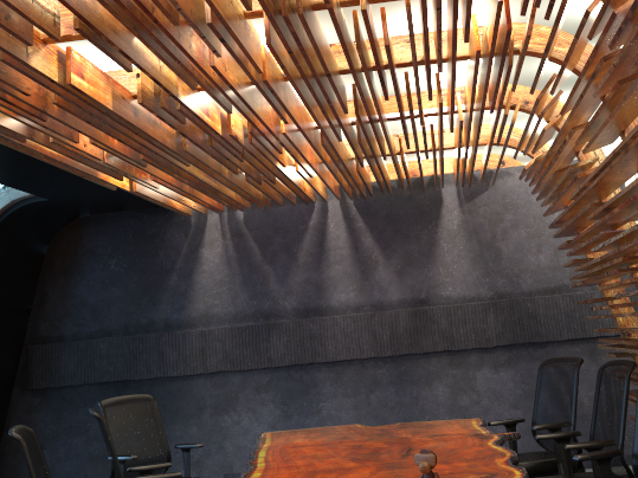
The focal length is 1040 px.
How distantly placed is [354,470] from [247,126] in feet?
7.70

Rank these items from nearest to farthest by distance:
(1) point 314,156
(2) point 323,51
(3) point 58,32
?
(3) point 58,32, (2) point 323,51, (1) point 314,156

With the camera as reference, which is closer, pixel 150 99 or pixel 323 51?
pixel 323 51

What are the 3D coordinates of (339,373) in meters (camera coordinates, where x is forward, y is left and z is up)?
(11.13, -0.21, -1.34)

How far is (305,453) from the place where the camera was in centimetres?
713

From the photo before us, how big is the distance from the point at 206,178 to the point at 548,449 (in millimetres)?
3539

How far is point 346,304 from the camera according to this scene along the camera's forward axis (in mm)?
11172

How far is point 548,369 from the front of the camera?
26.8ft

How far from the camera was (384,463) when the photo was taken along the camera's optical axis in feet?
20.4

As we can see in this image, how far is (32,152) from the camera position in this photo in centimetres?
718

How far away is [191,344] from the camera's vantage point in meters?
11.3

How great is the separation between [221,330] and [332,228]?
156 centimetres

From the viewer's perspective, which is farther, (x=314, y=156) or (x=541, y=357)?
(x=541, y=357)

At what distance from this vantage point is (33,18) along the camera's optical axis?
4.29 metres

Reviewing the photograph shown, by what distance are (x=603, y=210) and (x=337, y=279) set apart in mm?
4805

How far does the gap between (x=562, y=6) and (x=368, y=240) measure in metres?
6.62

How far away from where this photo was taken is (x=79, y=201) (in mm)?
10391

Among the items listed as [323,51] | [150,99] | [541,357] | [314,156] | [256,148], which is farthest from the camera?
[541,357]

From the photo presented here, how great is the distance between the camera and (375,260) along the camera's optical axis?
1117 cm

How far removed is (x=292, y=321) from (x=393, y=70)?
5811 mm

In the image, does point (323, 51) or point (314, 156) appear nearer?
point (323, 51)

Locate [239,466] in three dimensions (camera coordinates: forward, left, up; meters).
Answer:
(11.18, 0.81, -2.26)

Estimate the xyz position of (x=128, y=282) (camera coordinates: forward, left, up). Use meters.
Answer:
(11.47, 2.05, -0.45)
